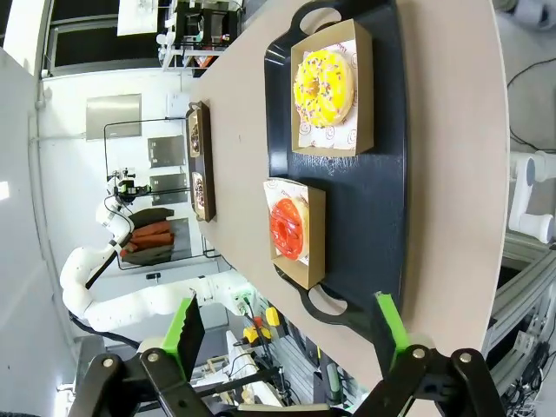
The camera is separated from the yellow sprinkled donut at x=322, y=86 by 0.3 m.
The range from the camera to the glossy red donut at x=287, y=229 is 0.5 m.
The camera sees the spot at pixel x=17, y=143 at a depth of 2.7 m.
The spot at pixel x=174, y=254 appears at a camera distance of 4.4 m.
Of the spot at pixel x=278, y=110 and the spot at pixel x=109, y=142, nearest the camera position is the spot at pixel x=278, y=110.
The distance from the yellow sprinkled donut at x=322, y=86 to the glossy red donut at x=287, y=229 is 0.2 m.
